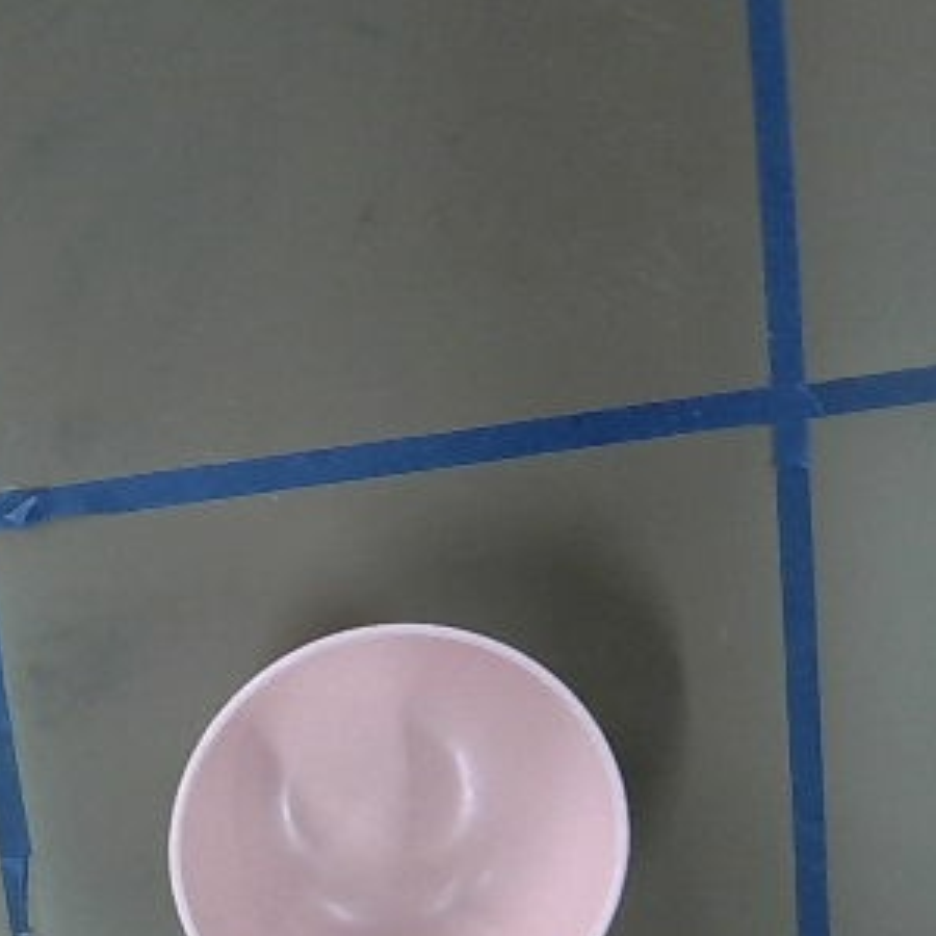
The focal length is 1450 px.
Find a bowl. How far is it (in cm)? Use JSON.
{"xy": [400, 809], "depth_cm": 42.5}
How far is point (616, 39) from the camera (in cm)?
38.5
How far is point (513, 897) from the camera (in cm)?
41.1
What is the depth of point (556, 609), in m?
0.419
